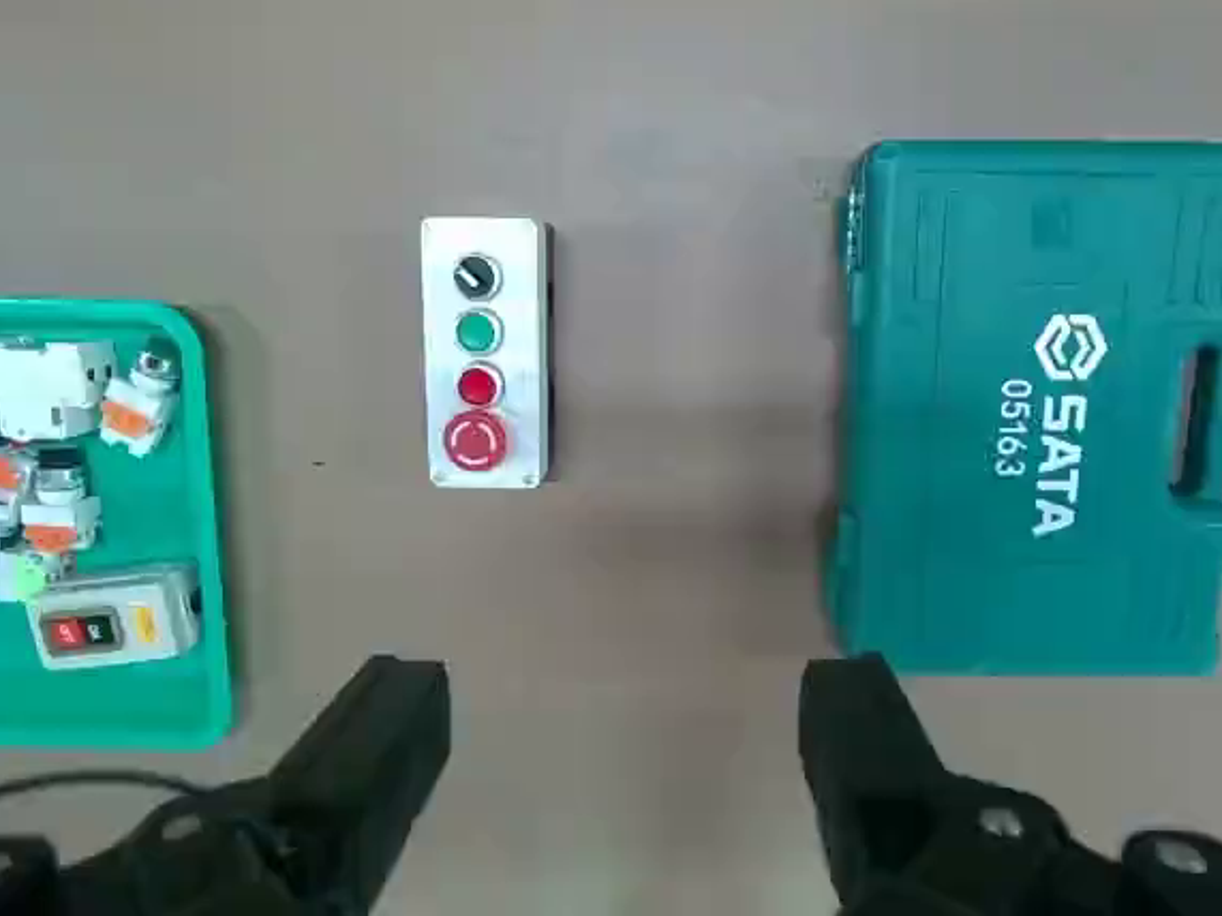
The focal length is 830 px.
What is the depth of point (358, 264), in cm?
57.0
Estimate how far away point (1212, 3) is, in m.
0.531
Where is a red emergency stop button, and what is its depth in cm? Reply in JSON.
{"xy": [474, 435], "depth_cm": 50.8}
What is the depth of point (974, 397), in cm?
50.6
